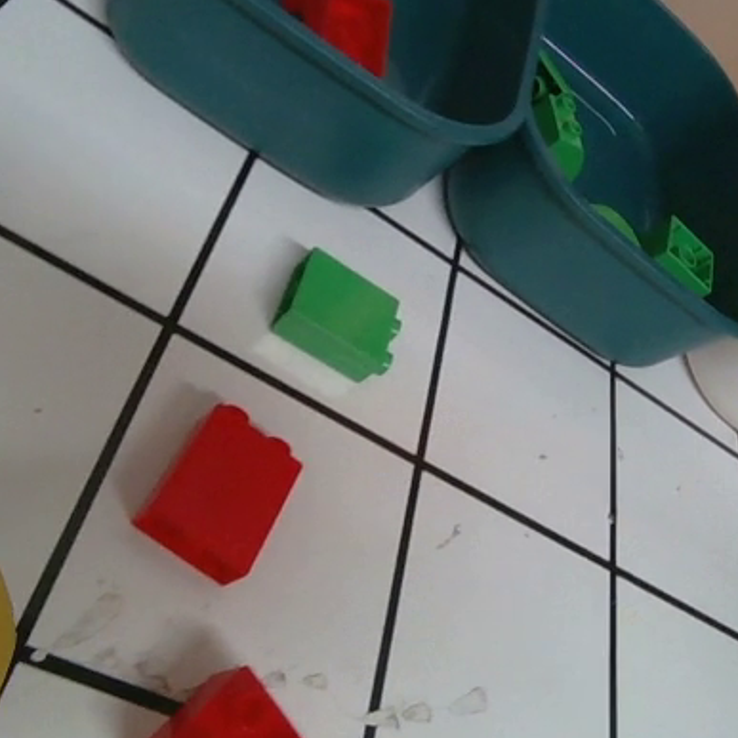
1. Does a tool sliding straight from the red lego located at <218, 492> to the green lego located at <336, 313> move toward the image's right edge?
yes
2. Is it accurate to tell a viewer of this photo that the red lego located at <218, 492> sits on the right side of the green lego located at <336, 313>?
no
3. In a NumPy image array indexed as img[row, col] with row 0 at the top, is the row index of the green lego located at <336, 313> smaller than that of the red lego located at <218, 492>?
yes
